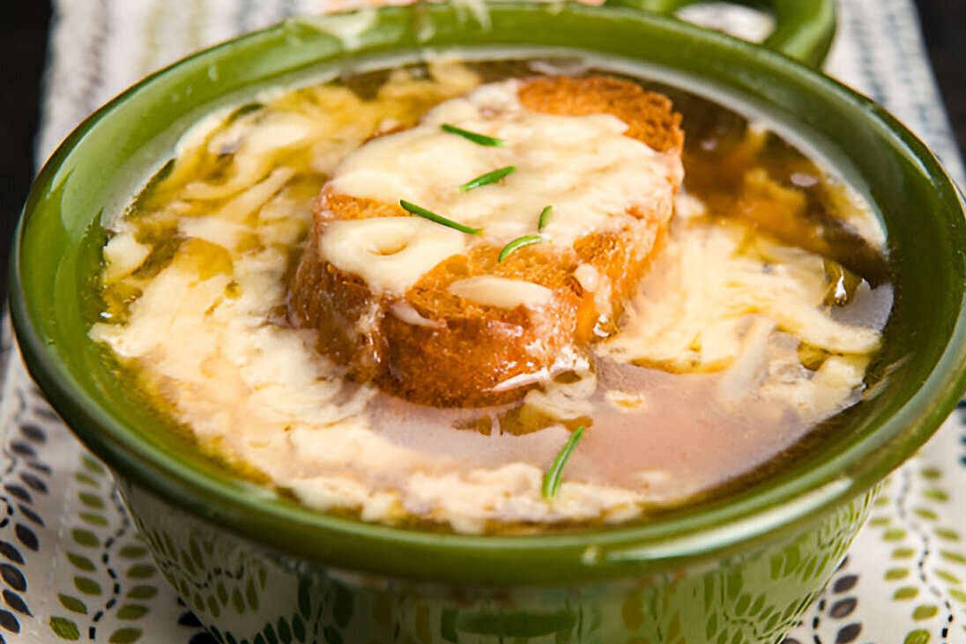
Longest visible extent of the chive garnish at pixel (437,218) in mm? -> Around 13 mm, longest side.
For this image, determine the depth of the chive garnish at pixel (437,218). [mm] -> Roughly 279 mm from the viewpoint.
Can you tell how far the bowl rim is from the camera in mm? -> It's about 234 mm away.
